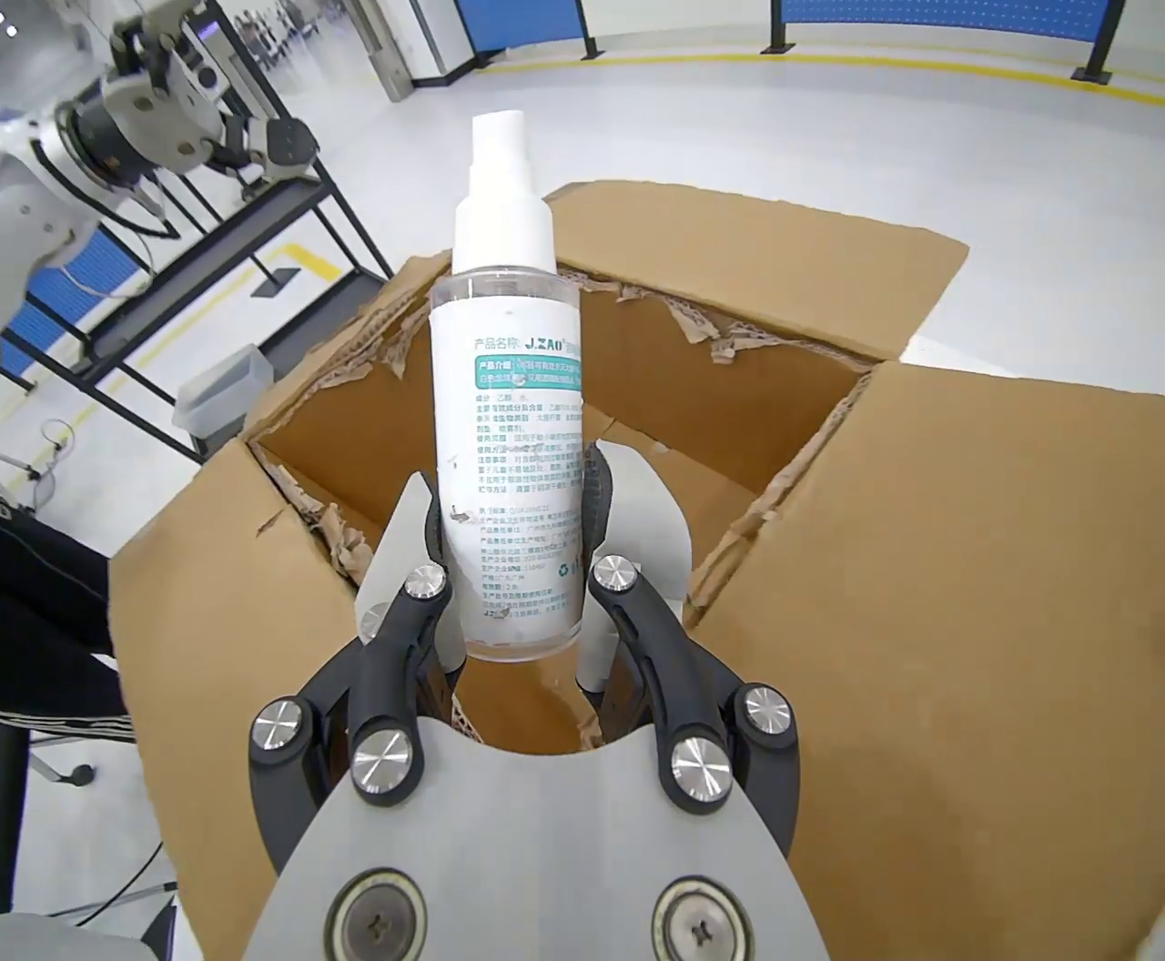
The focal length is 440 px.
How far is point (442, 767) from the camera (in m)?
0.057
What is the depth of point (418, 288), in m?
0.337
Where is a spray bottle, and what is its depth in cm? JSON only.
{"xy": [511, 409], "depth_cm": 9.7}
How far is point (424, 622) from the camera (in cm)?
7.7
